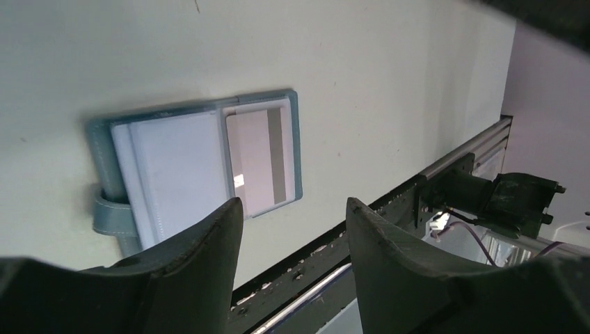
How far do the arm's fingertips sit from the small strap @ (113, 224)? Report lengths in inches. It measures 4.7 inches.
